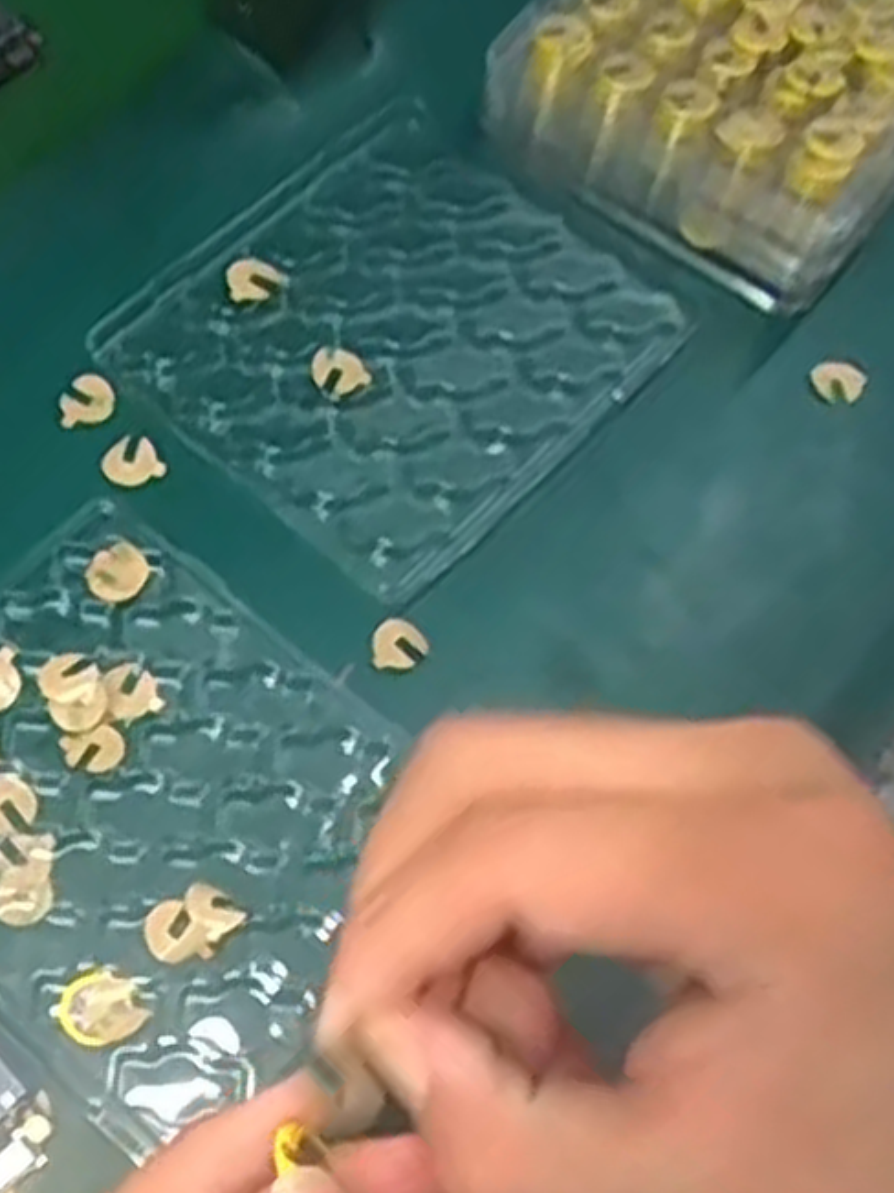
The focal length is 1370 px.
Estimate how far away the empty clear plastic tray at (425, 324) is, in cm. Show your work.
Endpoints: (244, 487), (535, 199)
Actual size ≈ 14.3 cm
Size in the image = √((535 − 244)² + (487 − 199)²) = 409 px
Distance from the camera = focal length × actual size ÷ size in the image = 1370 × 14.3 ÷ 409 = 47.9 cm
